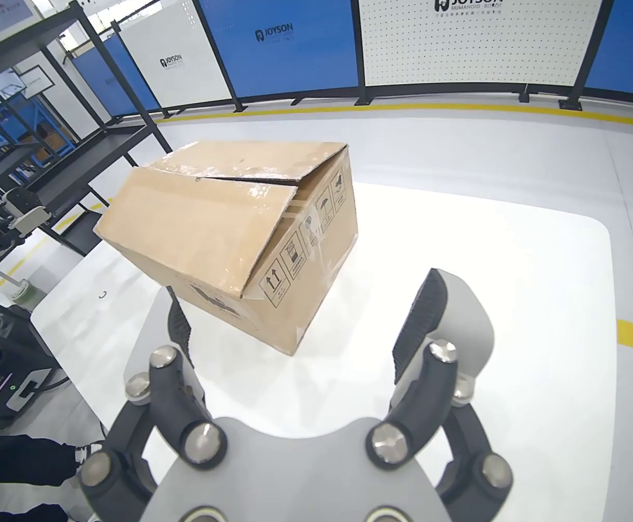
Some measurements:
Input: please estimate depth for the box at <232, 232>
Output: The distance between the lens and the box at <232, 232> is 25.1 centimeters.
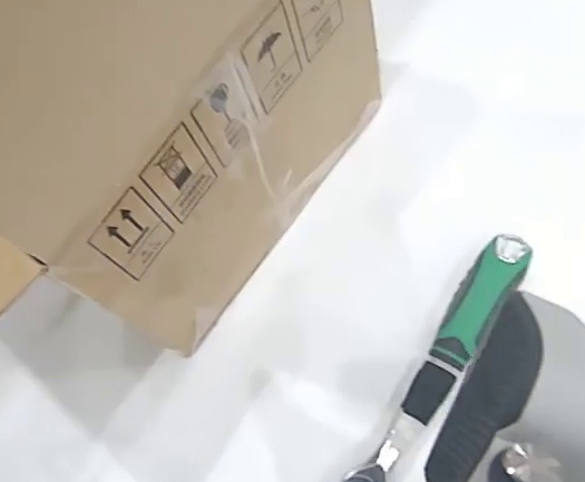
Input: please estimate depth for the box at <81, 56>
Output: The distance between the lens and the box at <81, 56> is 17.3 centimeters.
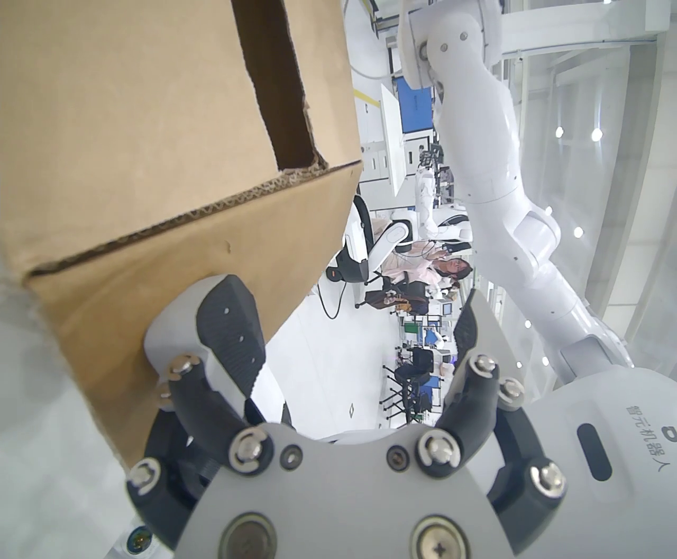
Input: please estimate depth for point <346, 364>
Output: The distance between the lens and point <346, 364> is 264.9 centimeters.
